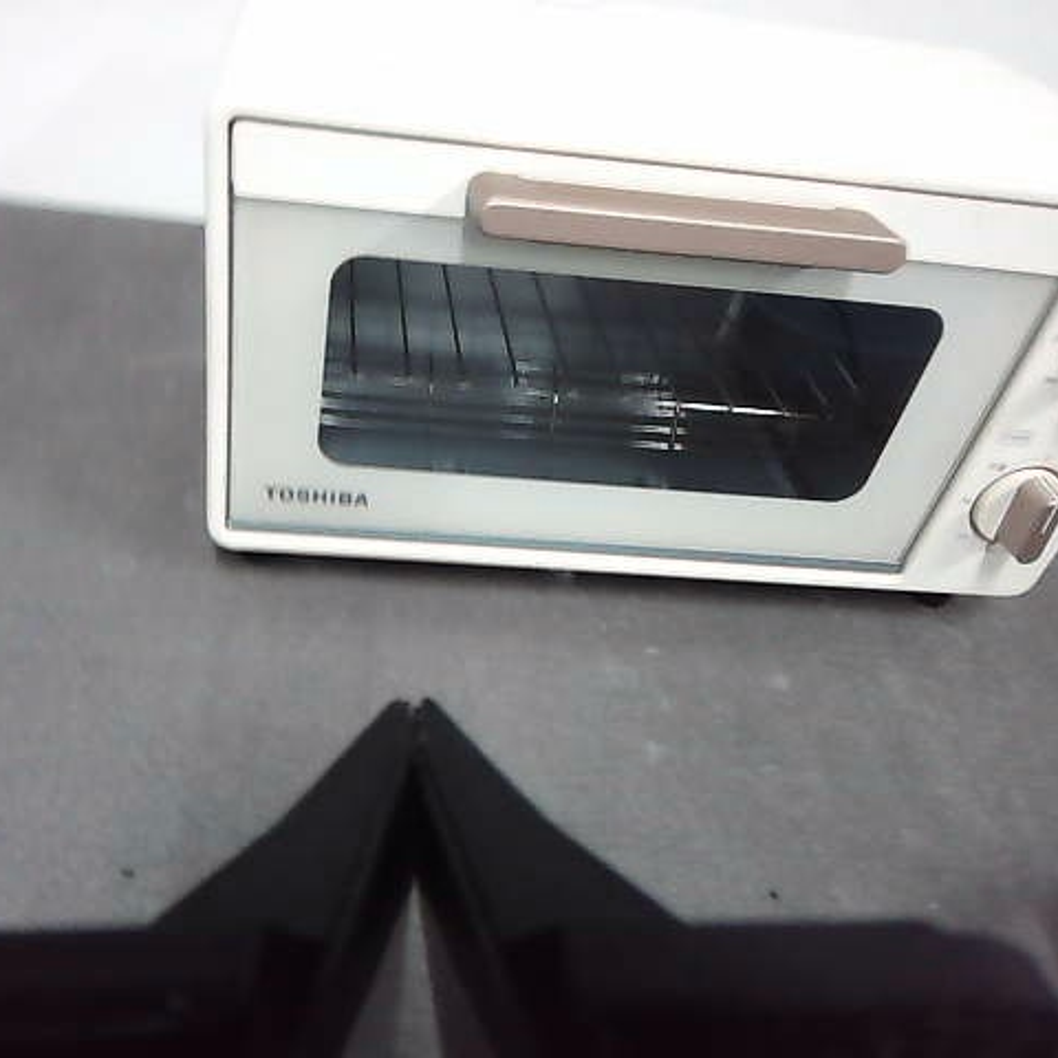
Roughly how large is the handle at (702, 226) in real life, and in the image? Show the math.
Real span ≈ 13.5 cm
Edges: (469, 202), (905, 247)
Apparent span = √((905 - 469)² + (247 - 202)²) = 438 px
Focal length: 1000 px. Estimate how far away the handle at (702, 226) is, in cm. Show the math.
Distance = focal length · real span / apparent span = 1000 · 13.5 / 438 = 30.8 cm
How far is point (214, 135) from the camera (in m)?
0.297
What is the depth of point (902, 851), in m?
0.367
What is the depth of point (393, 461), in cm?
38.9
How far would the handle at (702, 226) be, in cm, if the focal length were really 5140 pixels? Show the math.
Distance = focal length · real span / apparent span = 5140 · 13.5 / 438 = 158.4 cm
